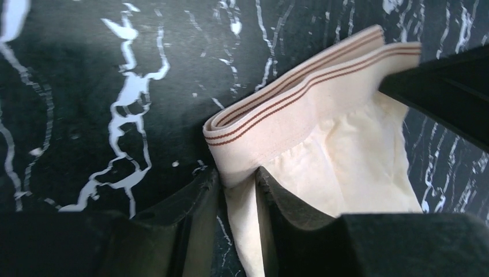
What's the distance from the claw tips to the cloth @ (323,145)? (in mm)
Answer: ~74 mm.
